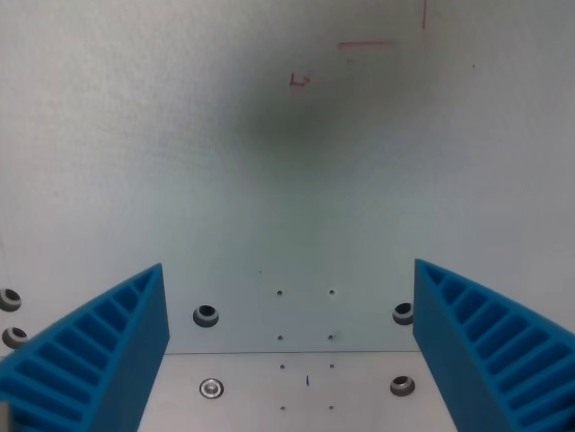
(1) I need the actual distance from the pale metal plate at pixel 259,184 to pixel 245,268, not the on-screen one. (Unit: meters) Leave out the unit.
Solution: 0.063
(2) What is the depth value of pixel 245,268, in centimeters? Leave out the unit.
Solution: 43.1
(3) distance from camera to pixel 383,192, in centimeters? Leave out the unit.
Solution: 41.1
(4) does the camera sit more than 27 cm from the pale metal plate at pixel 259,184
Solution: Yes
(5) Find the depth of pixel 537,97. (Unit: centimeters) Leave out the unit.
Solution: 38.8
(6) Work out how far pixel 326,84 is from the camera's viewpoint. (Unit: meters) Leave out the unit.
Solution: 0.382
